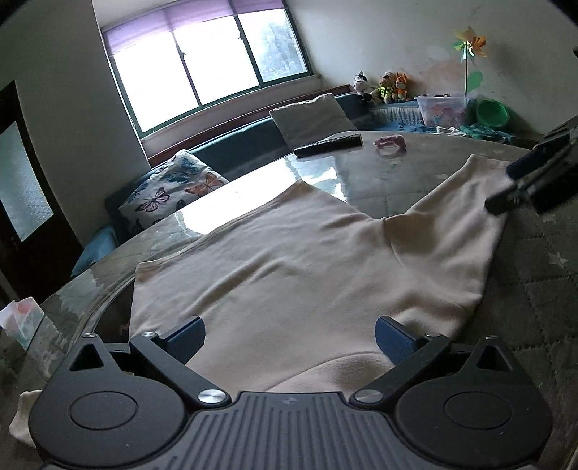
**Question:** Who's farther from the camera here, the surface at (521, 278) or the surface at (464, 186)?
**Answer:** The surface at (464, 186).

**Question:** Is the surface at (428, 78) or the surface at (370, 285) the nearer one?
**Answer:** The surface at (370, 285).

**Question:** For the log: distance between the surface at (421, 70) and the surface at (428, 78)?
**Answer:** Roughly 10 centimeters.

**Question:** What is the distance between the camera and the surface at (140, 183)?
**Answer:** Roughly 156 centimeters.

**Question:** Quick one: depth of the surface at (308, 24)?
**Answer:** Roughly 216 centimeters.

